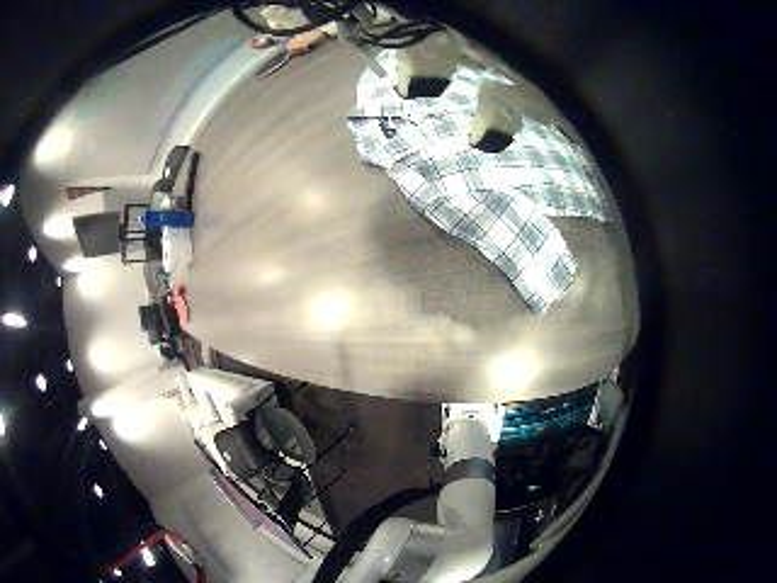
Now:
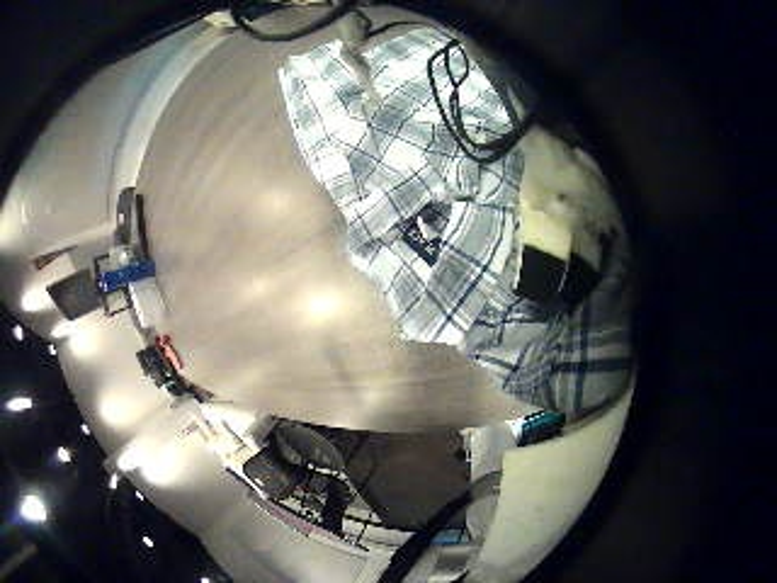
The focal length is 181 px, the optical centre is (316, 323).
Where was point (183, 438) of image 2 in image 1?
[162, 400]
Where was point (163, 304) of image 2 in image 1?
[191, 256]
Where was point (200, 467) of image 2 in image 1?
[169, 433]
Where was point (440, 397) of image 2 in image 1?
[428, 361]
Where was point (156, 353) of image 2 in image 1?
[159, 312]
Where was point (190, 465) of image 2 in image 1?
[161, 428]
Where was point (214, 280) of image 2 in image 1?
[257, 236]
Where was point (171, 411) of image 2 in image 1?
[157, 372]
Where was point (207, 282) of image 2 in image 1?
[248, 238]
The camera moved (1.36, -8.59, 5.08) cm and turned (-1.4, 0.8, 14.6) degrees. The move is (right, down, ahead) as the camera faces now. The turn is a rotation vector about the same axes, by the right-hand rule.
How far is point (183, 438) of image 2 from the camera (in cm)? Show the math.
Match in image 1: (162, 400)
Lens distortion: too large to triangulate
Depth ≈ 291.3 cm
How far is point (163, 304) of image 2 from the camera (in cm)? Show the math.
Match in image 1: (191, 256)
Lens distortion: too large to triangulate
Depth ≈ 60.5 cm
